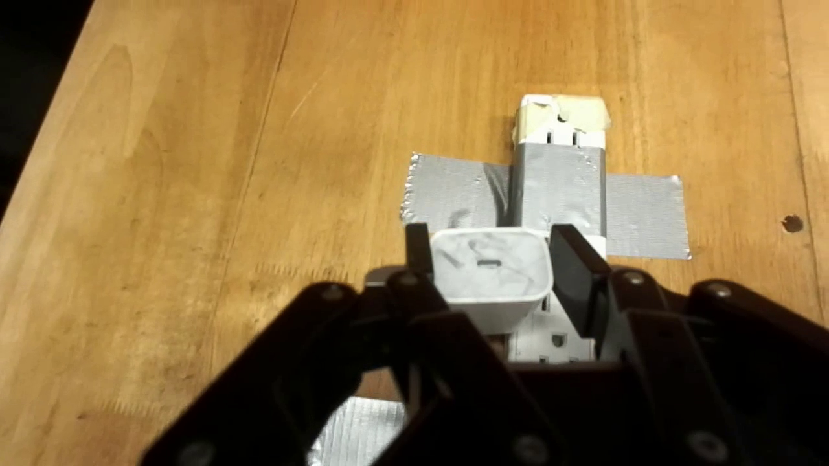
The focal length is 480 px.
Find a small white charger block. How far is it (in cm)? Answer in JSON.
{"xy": [493, 269], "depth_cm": 16.0}
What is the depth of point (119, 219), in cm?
28.4
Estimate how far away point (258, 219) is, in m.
0.276
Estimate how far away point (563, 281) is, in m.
0.157
